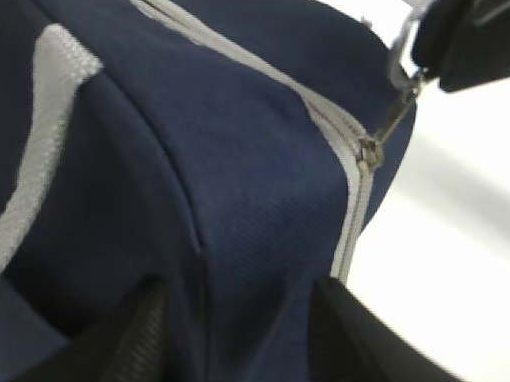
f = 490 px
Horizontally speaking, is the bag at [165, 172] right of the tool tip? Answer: no
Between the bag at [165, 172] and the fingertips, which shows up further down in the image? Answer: the fingertips
